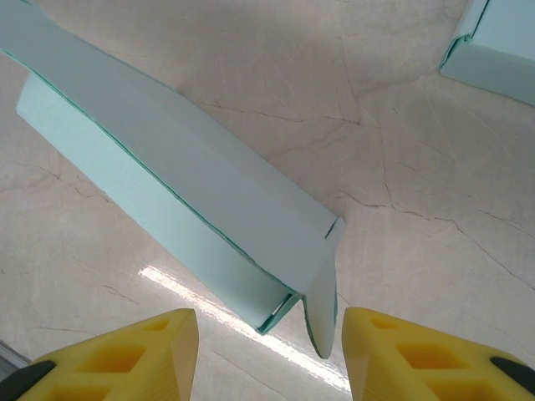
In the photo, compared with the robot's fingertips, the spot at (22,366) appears lower.
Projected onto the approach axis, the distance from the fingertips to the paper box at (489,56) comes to 11.1 cm.
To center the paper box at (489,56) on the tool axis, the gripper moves 11.1 cm right and 6.6 cm up.
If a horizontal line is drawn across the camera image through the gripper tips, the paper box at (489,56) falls above it.
